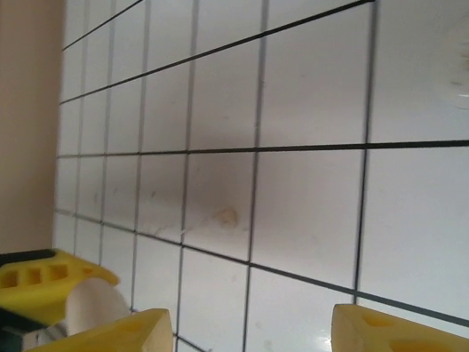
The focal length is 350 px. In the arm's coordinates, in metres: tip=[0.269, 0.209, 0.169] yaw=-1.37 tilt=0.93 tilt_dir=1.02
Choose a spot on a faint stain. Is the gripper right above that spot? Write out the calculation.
Faint stain: pixel (225, 216)
Where the gripper would land: (437, 272)
Gap right in the image ≈ -0.177 m
Gap up in the image ≈ 0.041 m
Image right, in the arm's axes = (cos(yaw), sin(yaw)) = (cos(-1.37), sin(-1.37)) = (0.199, -0.980)
Image up, in the arm's axes = (-sin(yaw), cos(yaw)) = (0.980, 0.199)
Move = gap right · image right + gap up · image up = -0.177 · (0.199, -0.980) + 0.041 · (0.980, 0.199) = (0.005, 0.182) m
Goal = tip + move = (0.269, 0.209) + (0.005, 0.182) = (0.274, 0.391) m
Length of the move = √(0.005² + 0.182²) = 0.182 m
Lined up (within 0.02 m)? 0.182 ≥ 0.02, so no
